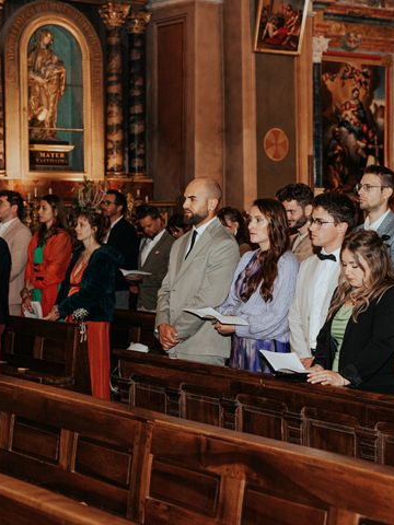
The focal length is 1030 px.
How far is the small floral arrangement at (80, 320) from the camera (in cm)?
762.1
